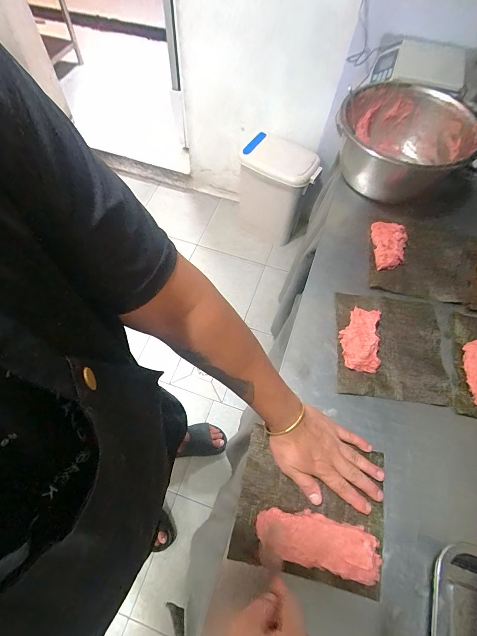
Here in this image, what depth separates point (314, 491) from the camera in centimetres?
41.2

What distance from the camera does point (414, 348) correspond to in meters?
0.560

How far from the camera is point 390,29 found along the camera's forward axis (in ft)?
3.819

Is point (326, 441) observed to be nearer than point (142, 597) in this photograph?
Yes

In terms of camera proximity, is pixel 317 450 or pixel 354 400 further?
pixel 354 400

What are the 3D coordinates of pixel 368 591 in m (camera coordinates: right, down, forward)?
(0.170, 0.358, 0.369)

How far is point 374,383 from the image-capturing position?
520 millimetres

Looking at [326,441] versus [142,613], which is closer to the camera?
[326,441]

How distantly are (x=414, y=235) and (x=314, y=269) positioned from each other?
0.215 m

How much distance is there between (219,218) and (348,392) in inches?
58.91

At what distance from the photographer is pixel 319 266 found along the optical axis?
686 millimetres

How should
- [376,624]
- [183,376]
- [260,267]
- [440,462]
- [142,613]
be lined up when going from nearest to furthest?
[376,624]
[440,462]
[142,613]
[183,376]
[260,267]

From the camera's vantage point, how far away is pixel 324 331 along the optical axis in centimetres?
56.6

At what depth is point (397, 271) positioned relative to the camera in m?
0.642

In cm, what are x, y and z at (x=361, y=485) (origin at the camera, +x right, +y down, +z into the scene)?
(17.6, 24.3, 42.2)

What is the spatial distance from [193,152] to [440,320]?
159.2 centimetres

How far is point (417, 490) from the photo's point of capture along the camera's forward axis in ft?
1.422

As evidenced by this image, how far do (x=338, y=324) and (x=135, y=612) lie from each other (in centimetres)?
113.5

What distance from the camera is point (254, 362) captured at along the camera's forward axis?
1.239 feet

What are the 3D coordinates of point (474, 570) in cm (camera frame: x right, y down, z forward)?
(31.0, 33.4, 38.1)

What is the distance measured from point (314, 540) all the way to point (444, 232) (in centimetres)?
67.5

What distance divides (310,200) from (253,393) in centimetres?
133.8

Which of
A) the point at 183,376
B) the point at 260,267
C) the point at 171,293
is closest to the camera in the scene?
the point at 171,293
